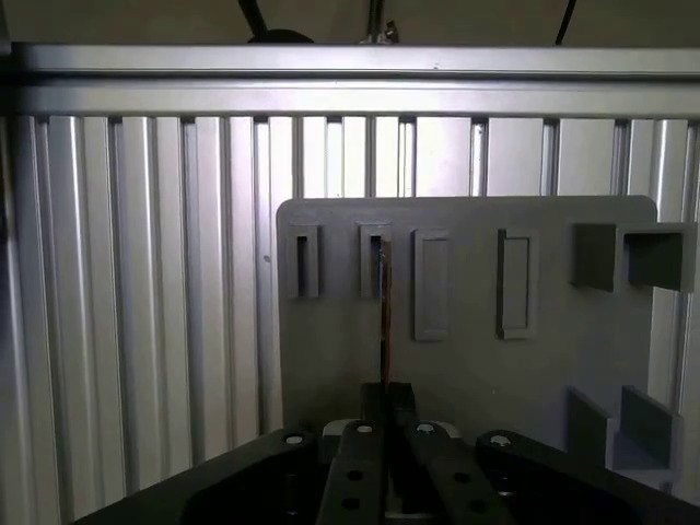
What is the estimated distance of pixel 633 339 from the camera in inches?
9.46

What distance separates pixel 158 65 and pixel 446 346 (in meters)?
0.218

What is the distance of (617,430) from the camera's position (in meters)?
0.243

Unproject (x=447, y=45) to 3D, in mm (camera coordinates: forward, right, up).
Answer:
(230, 52, 119)

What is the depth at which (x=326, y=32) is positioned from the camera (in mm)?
1044

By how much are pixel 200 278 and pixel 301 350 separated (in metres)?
0.069

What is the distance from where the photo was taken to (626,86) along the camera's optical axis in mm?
233

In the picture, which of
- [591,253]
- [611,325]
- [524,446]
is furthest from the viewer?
[611,325]

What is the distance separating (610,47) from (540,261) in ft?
0.398

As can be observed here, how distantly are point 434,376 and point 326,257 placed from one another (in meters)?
0.089

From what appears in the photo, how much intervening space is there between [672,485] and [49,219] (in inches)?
15.32

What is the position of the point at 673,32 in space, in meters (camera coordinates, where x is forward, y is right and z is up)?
(1.067, 0.804, 0.585)

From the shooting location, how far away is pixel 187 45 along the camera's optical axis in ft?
0.751

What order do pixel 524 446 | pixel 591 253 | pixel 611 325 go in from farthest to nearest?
pixel 611 325
pixel 591 253
pixel 524 446

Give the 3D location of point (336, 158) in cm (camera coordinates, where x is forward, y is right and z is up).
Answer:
(23.6, -0.8, 6.0)

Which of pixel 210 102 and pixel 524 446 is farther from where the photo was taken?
pixel 210 102

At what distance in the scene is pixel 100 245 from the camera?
23.9 centimetres

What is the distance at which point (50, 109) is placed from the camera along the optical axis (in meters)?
0.231

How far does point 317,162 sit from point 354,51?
6.1 centimetres

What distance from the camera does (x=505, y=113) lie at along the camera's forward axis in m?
0.234

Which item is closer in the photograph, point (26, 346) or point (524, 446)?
point (524, 446)

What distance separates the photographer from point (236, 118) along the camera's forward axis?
233 millimetres
